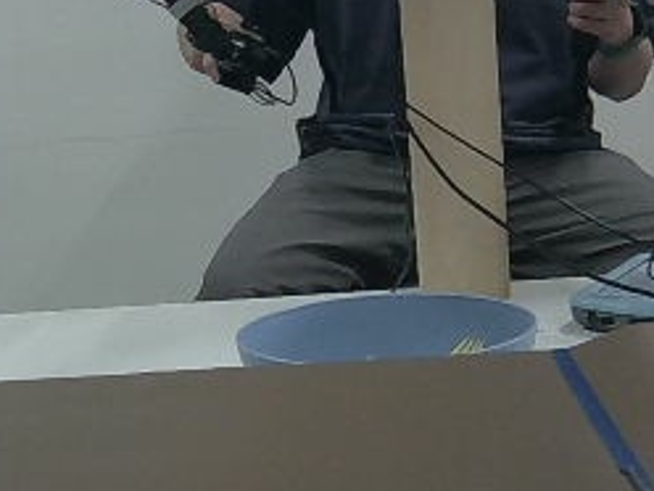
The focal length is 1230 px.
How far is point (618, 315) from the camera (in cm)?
110.7
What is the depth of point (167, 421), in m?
0.622
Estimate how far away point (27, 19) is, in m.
2.559
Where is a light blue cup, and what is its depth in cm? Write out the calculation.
Location: (375, 326)
Endpoints: (237, 336), (535, 316)
Size in pixels = sqrt((535 - 237)^2 + (336 - 316)^2) = 299 px
Physical size: about 19.9 cm
Depth = focal length * physical size / size in pixels = 1230 * 19.9 / 299 = 81.9 cm
